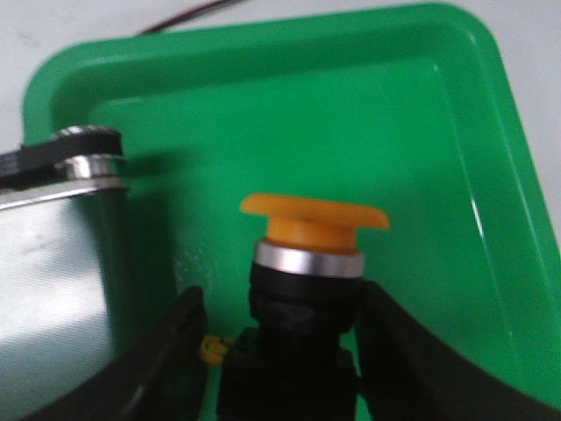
* **Euclidean pixel (516, 207)–pixel (381, 340) (centimetres):** 19.2
* **nearer to lens (pixel (113, 252) / pixel (516, 207)):** pixel (113, 252)
* **viewer distance to pixel (112, 59) (centimetres):** 22.1
* **which farther pixel (381, 340) vs pixel (24, 259):** pixel (24, 259)
* **pixel (74, 155) distance to camera (centimetres):** 17.6
